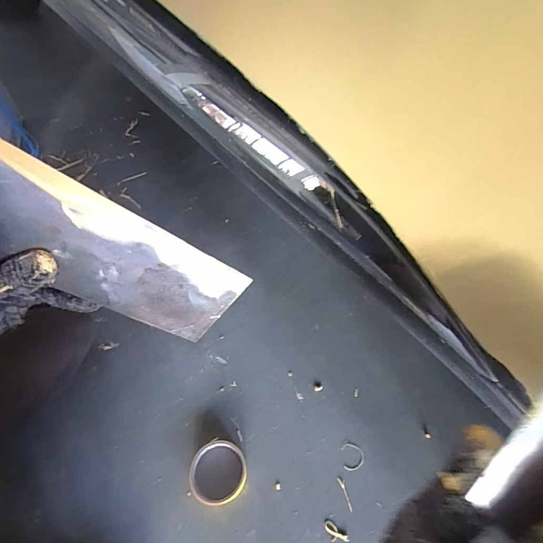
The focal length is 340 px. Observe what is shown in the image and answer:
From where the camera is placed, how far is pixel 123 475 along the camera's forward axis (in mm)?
547

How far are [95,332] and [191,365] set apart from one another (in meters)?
0.204

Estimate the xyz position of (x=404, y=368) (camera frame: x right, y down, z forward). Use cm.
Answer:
(24.8, 18.1, 63.5)

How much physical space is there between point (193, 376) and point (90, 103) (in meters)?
0.994

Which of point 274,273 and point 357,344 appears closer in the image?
point 357,344

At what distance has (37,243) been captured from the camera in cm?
24.4

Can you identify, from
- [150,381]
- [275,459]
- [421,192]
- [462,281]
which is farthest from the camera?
[150,381]

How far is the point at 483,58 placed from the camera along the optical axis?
0.347 m

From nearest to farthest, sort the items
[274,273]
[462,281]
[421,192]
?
1. [462,281]
2. [421,192]
3. [274,273]

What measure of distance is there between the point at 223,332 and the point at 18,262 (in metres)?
0.471

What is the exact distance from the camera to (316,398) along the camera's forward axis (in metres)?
0.620

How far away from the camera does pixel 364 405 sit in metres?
0.610

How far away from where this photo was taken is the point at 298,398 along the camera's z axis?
619 mm

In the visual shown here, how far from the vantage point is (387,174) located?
0.504m

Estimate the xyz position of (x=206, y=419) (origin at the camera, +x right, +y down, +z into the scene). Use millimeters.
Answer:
(-113, 258, 594)

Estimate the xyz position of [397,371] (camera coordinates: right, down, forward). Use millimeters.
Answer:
(235, 187, 635)

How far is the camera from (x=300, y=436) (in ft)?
1.918

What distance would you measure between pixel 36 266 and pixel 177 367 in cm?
44.2

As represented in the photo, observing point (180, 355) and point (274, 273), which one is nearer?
point (180, 355)

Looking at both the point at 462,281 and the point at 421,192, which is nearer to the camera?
the point at 462,281

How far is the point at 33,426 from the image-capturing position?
1.871ft

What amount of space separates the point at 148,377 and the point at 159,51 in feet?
1.721

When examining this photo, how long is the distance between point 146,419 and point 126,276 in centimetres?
41.6
